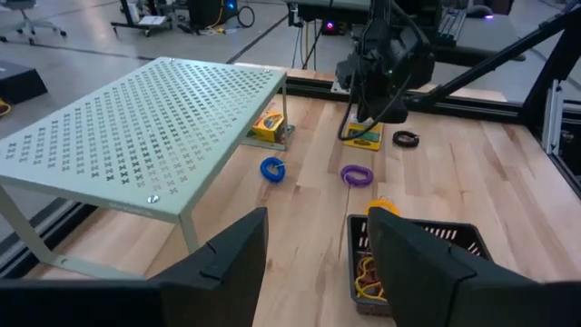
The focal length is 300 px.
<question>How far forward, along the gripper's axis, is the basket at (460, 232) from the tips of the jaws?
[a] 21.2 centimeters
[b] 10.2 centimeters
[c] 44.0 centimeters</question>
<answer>[a] 21.2 centimeters</answer>
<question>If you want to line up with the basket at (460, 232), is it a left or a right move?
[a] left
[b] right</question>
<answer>[b] right</answer>
